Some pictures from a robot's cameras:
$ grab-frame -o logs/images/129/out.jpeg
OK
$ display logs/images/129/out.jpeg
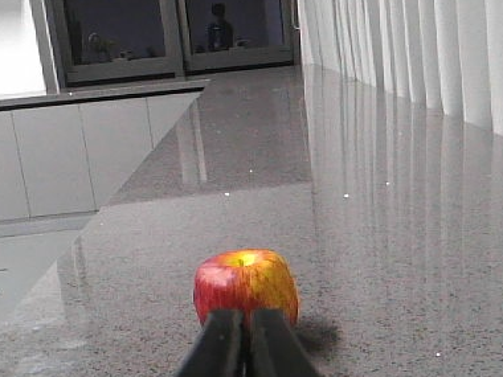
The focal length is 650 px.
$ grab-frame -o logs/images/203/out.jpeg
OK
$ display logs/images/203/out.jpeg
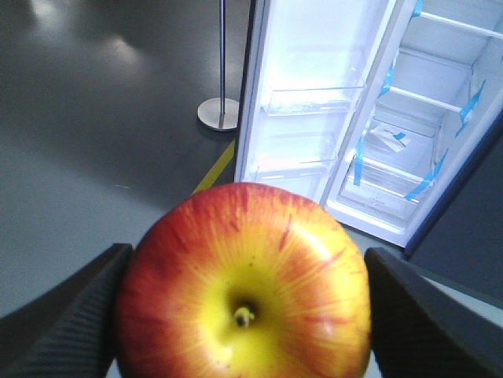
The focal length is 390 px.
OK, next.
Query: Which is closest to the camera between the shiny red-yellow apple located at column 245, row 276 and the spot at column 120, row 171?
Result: The shiny red-yellow apple located at column 245, row 276
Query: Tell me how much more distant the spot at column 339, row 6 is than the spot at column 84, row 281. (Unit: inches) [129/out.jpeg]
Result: About 86.3 in
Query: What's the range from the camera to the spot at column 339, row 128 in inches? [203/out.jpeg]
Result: About 47.8 in
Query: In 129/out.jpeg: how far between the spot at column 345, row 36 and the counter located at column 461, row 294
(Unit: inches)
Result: About 93.9 in
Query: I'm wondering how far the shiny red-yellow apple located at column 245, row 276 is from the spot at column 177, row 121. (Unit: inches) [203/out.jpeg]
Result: About 79.2 in
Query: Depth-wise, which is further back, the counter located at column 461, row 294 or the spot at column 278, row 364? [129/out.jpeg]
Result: The counter located at column 461, row 294
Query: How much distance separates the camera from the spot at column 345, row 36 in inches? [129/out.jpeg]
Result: About 109.2 in
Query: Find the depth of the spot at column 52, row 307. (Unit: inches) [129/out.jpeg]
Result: About 22.7 in
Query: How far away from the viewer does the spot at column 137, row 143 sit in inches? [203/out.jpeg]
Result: About 74.9 in
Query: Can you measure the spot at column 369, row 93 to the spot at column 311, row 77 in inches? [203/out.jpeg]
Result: About 7.9 in
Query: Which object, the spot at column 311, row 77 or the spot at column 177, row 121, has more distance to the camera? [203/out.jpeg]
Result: The spot at column 177, row 121
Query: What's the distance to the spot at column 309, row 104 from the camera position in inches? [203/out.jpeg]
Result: About 42.0 in
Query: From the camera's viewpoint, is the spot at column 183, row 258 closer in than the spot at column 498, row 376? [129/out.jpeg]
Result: No
